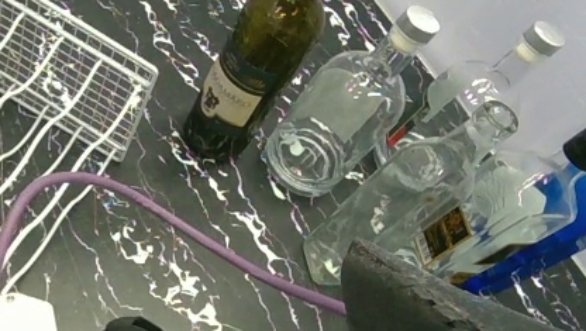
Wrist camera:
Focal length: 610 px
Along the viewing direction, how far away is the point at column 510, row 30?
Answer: 0.885 metres
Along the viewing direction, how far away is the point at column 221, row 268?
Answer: 0.599 metres
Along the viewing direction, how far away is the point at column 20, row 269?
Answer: 0.501 metres
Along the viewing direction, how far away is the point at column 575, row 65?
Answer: 0.830 metres
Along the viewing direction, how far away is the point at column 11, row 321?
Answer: 0.319 metres
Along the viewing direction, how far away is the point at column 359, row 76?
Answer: 0.587 metres
